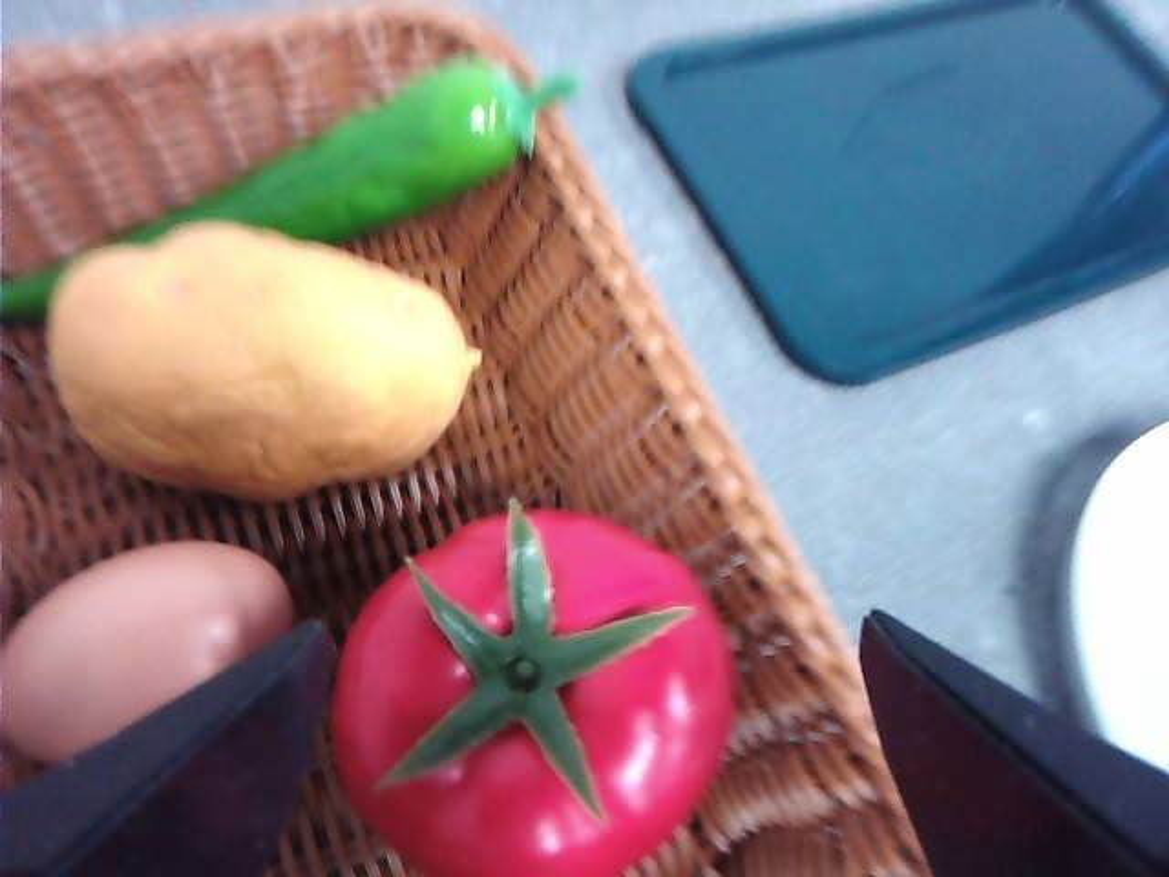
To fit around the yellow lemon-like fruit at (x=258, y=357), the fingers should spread 0.062 m.
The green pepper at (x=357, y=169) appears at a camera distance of 0.222 m.
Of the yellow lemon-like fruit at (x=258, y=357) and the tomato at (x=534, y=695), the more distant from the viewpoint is the yellow lemon-like fruit.
